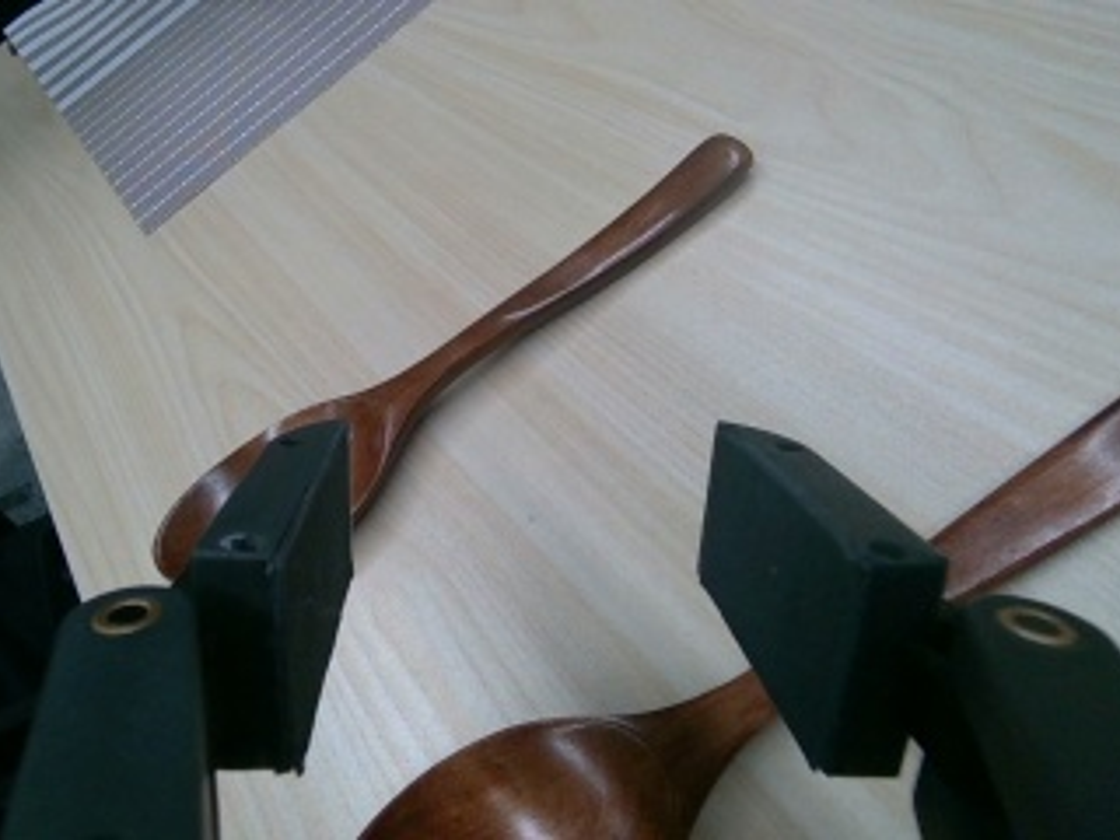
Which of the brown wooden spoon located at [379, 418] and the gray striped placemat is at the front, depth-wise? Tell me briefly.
The brown wooden spoon, by the look of it.

